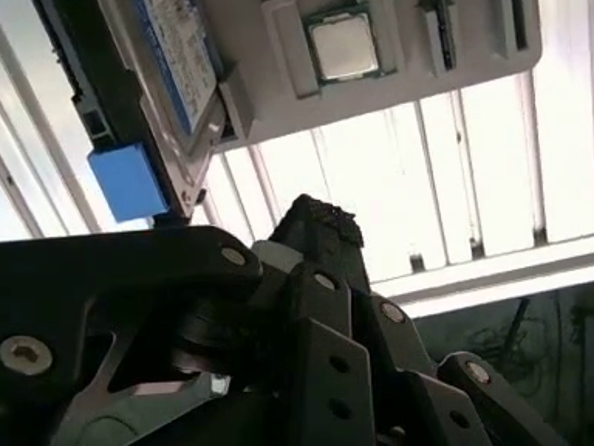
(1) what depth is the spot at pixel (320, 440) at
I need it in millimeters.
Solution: 74mm
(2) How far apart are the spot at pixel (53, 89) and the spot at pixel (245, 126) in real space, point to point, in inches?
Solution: 5in
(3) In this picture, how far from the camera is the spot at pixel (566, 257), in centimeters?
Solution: 41cm
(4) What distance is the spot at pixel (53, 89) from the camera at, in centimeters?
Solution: 36cm
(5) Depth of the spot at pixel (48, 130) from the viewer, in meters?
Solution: 0.38m
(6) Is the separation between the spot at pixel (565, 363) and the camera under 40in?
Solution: No
